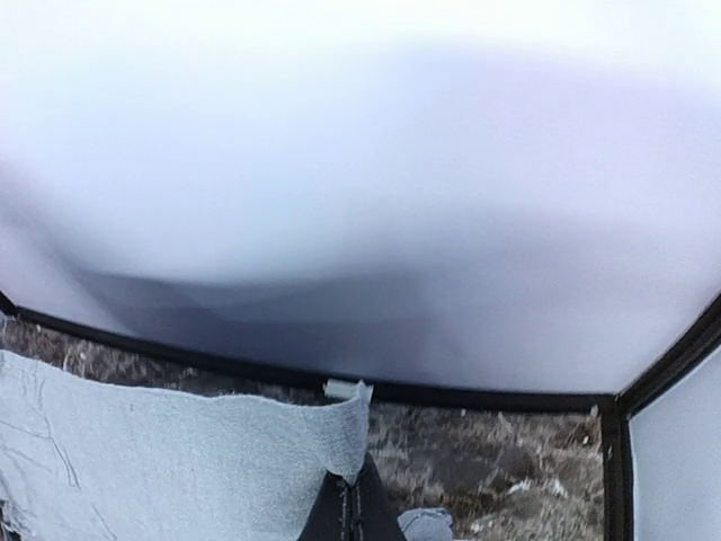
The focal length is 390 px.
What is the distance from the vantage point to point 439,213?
27.4cm

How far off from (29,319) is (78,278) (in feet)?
1.001

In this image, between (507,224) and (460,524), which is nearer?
(507,224)

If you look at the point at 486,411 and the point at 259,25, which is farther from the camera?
the point at 486,411

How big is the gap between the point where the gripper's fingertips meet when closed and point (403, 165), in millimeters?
202

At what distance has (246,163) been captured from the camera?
0.894 ft

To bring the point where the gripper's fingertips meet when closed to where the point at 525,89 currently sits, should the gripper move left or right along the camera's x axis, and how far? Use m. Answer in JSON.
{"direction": "right", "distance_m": 0.101}

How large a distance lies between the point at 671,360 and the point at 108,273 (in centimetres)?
70.0

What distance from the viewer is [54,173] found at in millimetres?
311

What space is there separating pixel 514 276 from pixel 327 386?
11.25 inches

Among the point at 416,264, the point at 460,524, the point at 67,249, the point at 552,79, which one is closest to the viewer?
the point at 552,79

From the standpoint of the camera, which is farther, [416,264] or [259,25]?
[416,264]

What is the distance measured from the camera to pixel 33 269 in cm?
48.5

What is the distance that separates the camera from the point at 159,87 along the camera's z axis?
0.230 meters

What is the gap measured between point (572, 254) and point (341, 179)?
0.628 feet

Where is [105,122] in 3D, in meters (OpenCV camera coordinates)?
(-0.202, -0.123, 0.258)

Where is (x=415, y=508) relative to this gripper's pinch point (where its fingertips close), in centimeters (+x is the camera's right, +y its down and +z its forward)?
(7.1, 20.8, 27.2)

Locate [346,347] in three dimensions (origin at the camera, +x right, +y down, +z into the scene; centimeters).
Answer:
(-0.4, 8.8, 44.3)

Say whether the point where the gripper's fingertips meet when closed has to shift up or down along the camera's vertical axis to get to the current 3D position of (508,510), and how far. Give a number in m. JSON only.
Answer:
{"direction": "down", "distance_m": 0.216}

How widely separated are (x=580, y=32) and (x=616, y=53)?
2.6cm

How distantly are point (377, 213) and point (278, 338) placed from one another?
0.238m

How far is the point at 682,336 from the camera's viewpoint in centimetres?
31.7

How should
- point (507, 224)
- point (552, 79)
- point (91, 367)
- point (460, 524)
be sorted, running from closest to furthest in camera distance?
point (552, 79) < point (507, 224) < point (460, 524) < point (91, 367)

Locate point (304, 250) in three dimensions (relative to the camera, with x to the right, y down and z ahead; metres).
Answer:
(-0.039, -0.018, 0.333)

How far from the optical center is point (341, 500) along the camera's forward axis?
7.0cm

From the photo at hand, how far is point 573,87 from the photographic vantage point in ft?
0.593

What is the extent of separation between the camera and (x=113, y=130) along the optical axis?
0.867 feet
